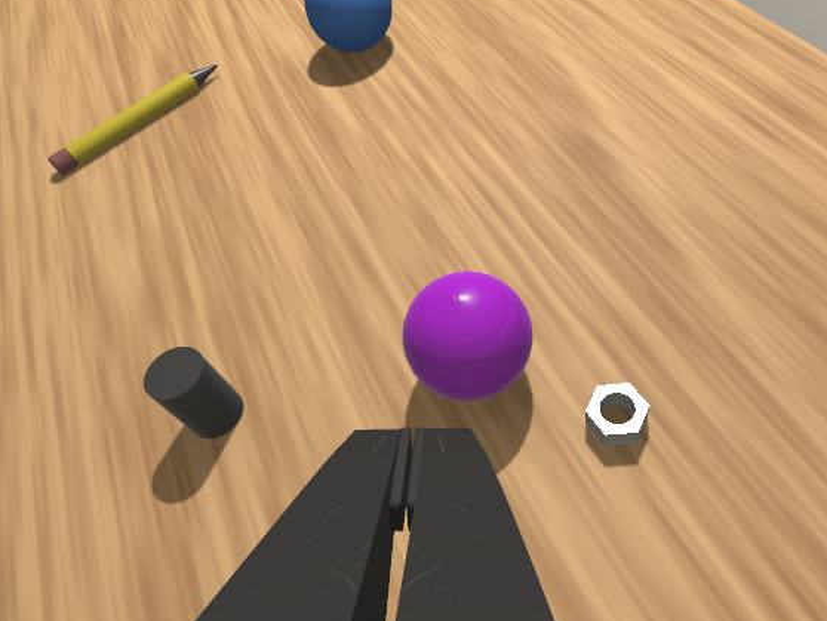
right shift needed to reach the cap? no
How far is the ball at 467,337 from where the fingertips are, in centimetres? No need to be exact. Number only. 7
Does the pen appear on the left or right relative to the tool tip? left
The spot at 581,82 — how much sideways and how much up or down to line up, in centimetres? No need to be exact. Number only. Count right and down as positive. (6, -4)
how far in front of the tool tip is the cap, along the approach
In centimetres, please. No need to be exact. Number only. 7
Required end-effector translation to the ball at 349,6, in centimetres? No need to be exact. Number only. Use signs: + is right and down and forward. (-4, -7, 24)
